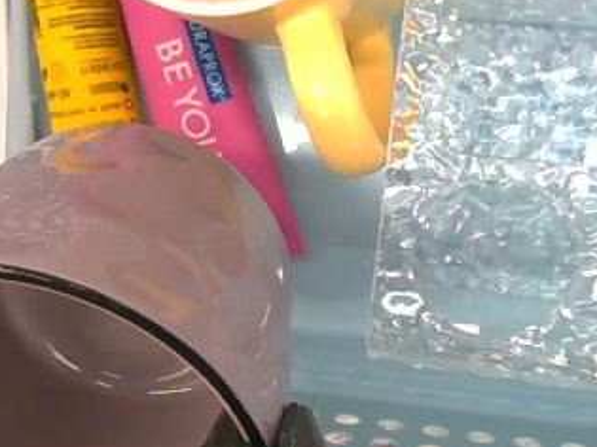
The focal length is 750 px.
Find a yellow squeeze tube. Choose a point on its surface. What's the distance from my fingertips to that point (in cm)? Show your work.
Where the fingertips would meet: pixel (274, 426), depth ~ 14.9 cm
Yellow squeeze tube: pixel (84, 53), depth ~ 24.4 cm
Forward = object depth - fingertip depth = 24.4 - 14.9 = 9.5 cm
Right of the fingertips ~ -6.7 cm
Down from the fingertips ~ -11.0 cm
Total distance = sqrt(forward**2 + right**2 + down**2) = sqrt(9.5**2 + (-6.7)**2 + (-11.0)**2) = 16.0 cm
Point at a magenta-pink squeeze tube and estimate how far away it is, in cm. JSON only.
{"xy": [190, 69], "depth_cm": 23.9}
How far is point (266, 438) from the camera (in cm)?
12.1
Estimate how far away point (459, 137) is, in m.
0.168
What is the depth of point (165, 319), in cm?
11.2
